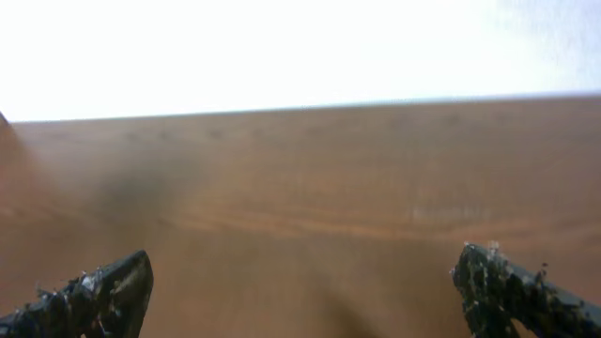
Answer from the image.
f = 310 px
Question: Tell me which of the spot at (x=241, y=155) and the spot at (x=354, y=282) sits nearer to the lens. Tell me briefly.
Answer: The spot at (x=354, y=282), by the look of it.

Question: Report the depth value at the spot at (x=95, y=301). A rough figure will do. Tell me briefly.
Answer: The depth is 3 inches.

Question: Please report the distance between the lens and the spot at (x=44, y=53). A rough figure will do. Tell me briefly.
Answer: About 28 inches.

Question: The spot at (x=586, y=98) and the spot at (x=44, y=53): distance? A rough figure will do. Tell me briefly.
Answer: 43 inches or so.

Question: The spot at (x=447, y=121) vs the spot at (x=28, y=295), which is nearer the lens? Tell me briefly.
Answer: The spot at (x=28, y=295).

Question: How far from the camera would you say the spot at (x=586, y=98) is? A rough figure will do. Tell me briefly.
Answer: Looks like 19 inches.

Question: How far is the spot at (x=447, y=121) located from the spot at (x=354, y=282)? A rough figure will do. Tell me briefly.
Answer: Approximately 13 inches.

Question: Q: distance between the spot at (x=241, y=155) and the spot at (x=95, y=301)? A rough figure will do. Tell me briefly.
Answer: The distance is about 17 inches.

